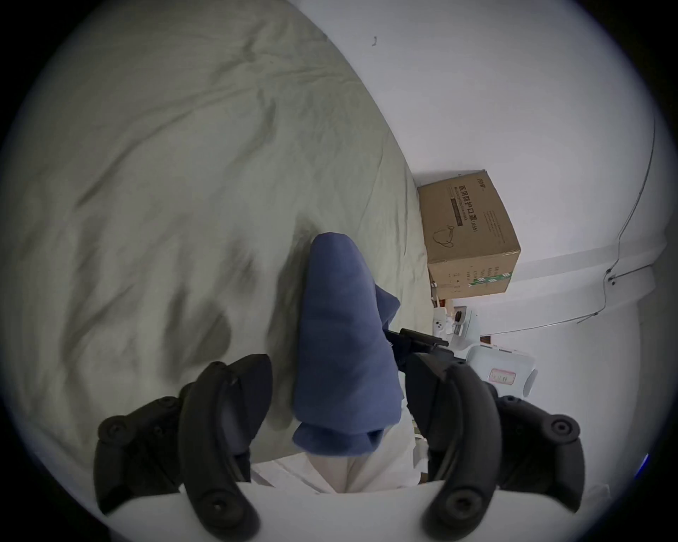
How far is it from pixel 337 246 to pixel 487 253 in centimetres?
91.9

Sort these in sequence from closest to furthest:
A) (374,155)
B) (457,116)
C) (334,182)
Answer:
(334,182), (374,155), (457,116)

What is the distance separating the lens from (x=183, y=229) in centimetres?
9.8

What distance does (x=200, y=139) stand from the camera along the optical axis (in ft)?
0.344

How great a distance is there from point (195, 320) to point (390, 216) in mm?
455

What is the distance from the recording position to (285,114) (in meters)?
0.190

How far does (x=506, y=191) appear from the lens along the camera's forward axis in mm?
1019

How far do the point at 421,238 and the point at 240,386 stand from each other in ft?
3.054

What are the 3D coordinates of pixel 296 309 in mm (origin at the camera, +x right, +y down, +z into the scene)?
(-38, 33, 173)

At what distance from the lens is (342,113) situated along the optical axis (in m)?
0.345

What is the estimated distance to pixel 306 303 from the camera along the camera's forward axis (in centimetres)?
16.8

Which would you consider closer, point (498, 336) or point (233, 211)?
point (233, 211)

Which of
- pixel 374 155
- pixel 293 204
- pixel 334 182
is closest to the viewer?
pixel 293 204

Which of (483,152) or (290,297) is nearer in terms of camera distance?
(290,297)

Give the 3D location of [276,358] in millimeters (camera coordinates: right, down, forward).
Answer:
(-50, 69, 145)

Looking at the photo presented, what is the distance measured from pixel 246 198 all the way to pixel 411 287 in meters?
0.489

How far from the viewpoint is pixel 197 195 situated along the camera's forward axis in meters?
0.107

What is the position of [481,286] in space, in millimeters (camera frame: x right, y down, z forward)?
(871, 88, 1035)

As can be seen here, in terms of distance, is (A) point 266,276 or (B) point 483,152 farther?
(B) point 483,152

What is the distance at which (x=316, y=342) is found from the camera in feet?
0.479

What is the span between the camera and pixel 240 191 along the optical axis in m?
0.138

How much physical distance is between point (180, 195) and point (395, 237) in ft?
1.452

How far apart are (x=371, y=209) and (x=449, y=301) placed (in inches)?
54.23
